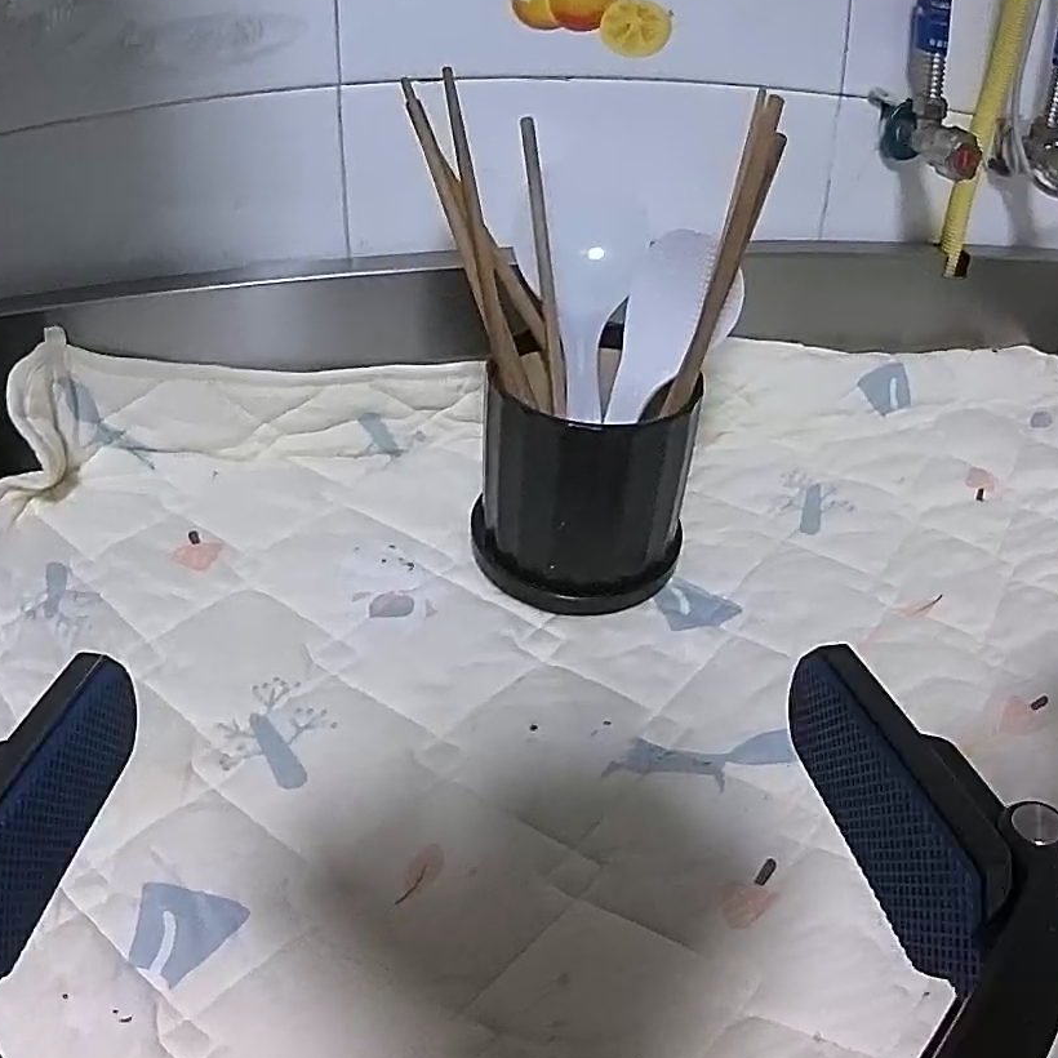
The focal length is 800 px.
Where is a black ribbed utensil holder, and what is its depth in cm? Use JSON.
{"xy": [574, 519], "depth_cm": 35.7}
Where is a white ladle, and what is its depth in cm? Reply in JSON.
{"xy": [675, 269], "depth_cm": 39.0}
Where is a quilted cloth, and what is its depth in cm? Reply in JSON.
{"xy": [445, 892], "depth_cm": 26.2}
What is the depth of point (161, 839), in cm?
27.4
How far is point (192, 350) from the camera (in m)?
0.465
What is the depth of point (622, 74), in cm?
44.0
